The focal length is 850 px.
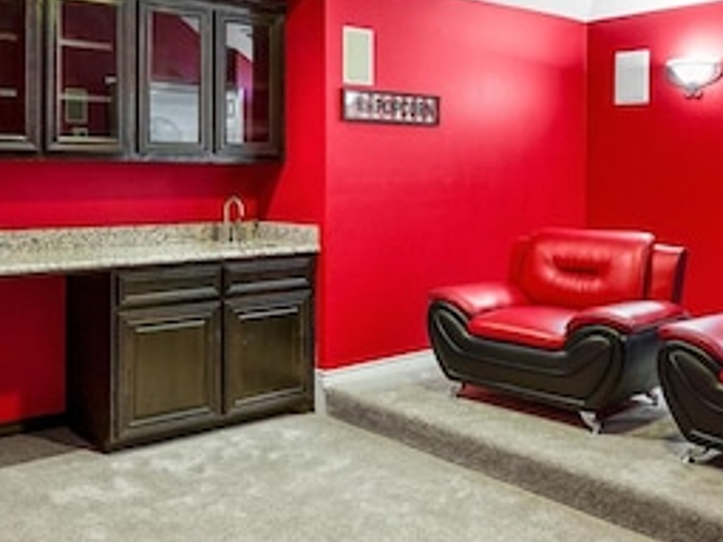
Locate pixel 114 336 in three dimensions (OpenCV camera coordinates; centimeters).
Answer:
(-115, 29, 407)

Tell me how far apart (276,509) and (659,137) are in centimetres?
380

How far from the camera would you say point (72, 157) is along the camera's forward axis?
4.13m

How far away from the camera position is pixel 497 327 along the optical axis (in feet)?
14.2

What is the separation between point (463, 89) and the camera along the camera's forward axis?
5.34 meters

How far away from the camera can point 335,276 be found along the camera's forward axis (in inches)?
189

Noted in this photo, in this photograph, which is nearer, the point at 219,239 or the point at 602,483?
the point at 602,483

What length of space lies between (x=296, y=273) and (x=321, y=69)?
1.14 meters

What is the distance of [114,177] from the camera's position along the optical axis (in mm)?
4671

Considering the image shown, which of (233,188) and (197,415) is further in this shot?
(233,188)

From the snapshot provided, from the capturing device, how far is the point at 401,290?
5167mm

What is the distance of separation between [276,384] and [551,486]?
1.67 m

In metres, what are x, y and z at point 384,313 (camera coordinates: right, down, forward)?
(0.14, 0.23, 5.09)

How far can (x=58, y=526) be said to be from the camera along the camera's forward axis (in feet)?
11.1

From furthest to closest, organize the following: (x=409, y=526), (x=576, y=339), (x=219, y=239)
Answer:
(x=219, y=239), (x=576, y=339), (x=409, y=526)

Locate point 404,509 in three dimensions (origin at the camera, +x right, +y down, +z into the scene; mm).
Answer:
(177, 946, 3552)

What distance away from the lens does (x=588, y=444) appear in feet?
12.7

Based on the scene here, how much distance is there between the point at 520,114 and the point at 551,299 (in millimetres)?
1609

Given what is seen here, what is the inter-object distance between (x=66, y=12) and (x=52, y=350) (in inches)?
68.8

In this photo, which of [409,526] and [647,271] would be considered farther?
[647,271]

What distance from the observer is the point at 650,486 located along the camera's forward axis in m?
3.37

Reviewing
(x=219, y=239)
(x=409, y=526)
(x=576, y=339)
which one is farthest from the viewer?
(x=219, y=239)

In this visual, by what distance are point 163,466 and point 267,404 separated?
2.58ft
